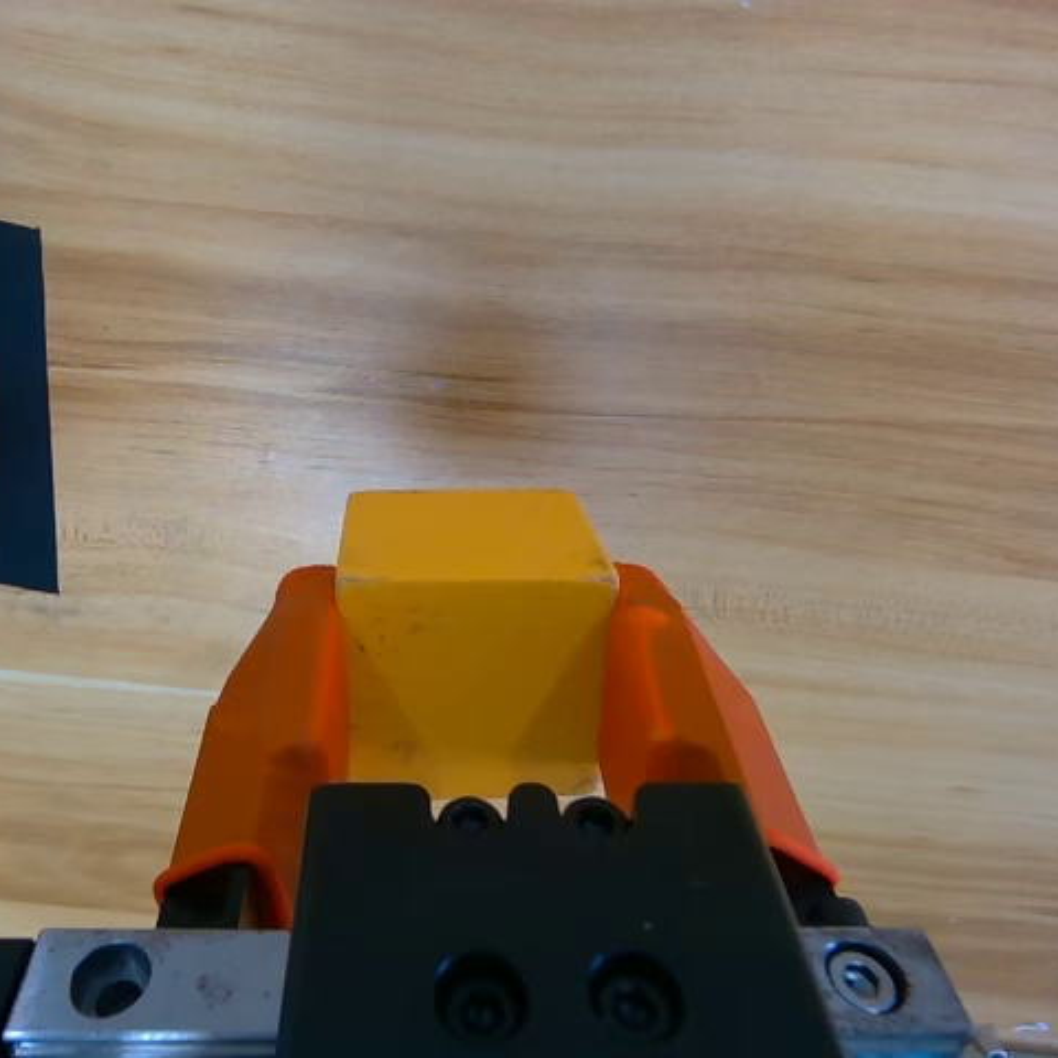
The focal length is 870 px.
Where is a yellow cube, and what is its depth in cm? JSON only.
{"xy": [474, 596], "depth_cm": 12.7}
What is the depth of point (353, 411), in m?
0.233
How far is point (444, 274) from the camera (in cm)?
22.0
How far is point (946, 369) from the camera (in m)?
0.224
